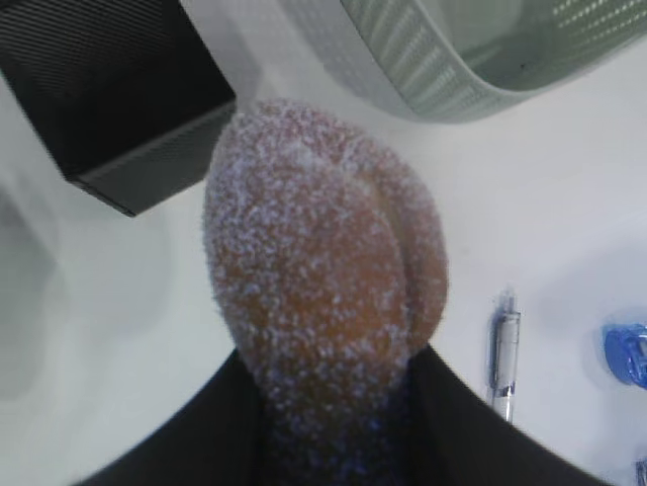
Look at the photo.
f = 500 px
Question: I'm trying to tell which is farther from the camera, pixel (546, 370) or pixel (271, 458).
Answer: pixel (546, 370)

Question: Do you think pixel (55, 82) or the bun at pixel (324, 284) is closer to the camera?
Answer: the bun at pixel (324, 284)

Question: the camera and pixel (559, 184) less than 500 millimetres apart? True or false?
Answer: true

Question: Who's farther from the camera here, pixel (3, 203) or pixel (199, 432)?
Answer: pixel (3, 203)

